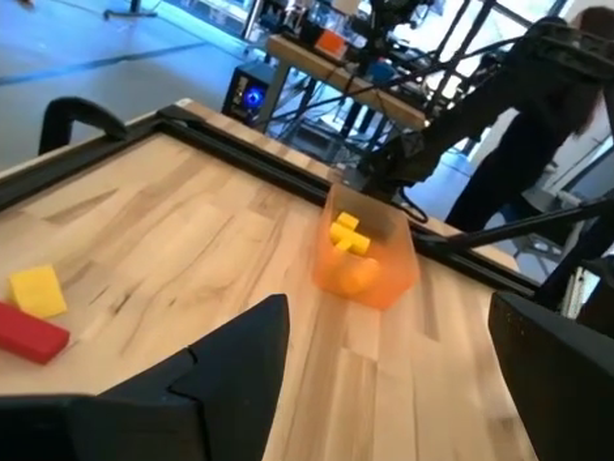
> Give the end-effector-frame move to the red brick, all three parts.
26.0 cm left, 10.5 cm down and 16.5 cm forward in the hand's frame.
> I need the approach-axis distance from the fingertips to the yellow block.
About 20.1 cm along the axis.
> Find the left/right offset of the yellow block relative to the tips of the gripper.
Just about 25.8 cm left.
